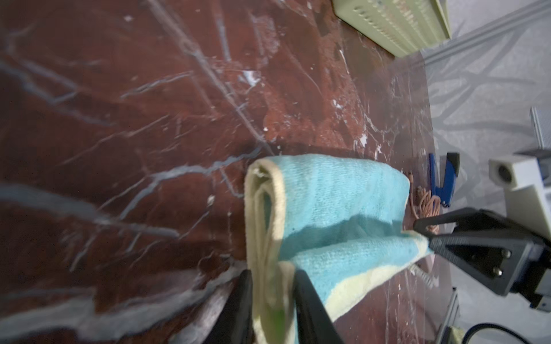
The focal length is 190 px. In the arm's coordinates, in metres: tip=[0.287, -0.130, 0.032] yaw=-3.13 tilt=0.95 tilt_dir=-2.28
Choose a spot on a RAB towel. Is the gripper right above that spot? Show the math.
RAB towel: at (326, 205)
Where the gripper would land: (272, 282)
Offset right in the image ≈ 0.053 m
Offset up in the image ≈ 0.035 m
Image right, in the arm's axes = (cos(yaw), sin(yaw)) = (cos(-3.13), sin(-3.13)) = (-1.000, -0.012)
Image up, in the arm's axes = (-sin(yaw), cos(yaw)) = (0.012, -1.000)
Move = offset right × image right + offset up × image up = 0.053 × (-1.000, -0.012) + 0.035 × (0.012, -1.000) = (-0.053, -0.036) m
Goal = tip + move = (0.287, -0.130) + (-0.053, -0.036) = (0.234, -0.166) m
Length of the move = √((-0.053)² + (-0.036)²) = 0.064 m
Lined up (within 0.02 m)? 0.064 ≥ 0.02, so no
